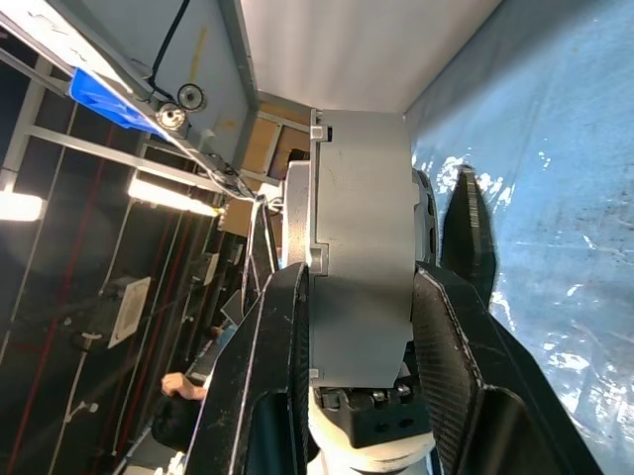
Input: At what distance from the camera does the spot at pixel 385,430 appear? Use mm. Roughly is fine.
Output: 146 millimeters
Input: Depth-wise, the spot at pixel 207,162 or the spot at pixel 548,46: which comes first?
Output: The spot at pixel 548,46
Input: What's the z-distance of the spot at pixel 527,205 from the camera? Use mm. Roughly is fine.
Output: 332 millimeters
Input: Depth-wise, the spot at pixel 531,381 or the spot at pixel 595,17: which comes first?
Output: The spot at pixel 531,381
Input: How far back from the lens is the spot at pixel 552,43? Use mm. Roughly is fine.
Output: 383 millimeters
